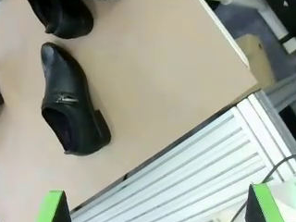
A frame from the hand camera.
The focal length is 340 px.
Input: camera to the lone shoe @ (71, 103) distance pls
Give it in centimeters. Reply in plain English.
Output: The lone shoe @ (71, 103) appears at a camera distance of 66.0 cm.
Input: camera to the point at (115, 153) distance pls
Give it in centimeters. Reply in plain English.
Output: The point at (115, 153) appears at a camera distance of 70.4 cm.
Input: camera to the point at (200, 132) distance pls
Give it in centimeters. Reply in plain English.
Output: The point at (200, 132) appears at a camera distance of 72.3 cm.
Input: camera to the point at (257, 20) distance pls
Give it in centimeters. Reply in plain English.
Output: The point at (257, 20) appears at a camera distance of 132.2 cm.
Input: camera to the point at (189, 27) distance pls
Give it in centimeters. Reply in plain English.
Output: The point at (189, 27) appears at a camera distance of 53.1 cm.
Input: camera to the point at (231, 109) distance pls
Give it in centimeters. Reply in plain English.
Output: The point at (231, 109) appears at a camera distance of 66.5 cm.
